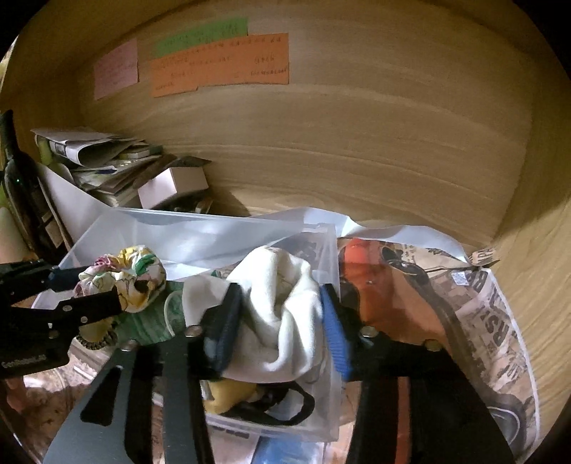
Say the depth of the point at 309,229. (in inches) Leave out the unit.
7.4
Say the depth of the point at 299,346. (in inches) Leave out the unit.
3.9
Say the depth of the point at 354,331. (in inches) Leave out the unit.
3.1
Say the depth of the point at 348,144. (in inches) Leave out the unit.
8.6
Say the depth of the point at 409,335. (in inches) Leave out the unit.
6.9
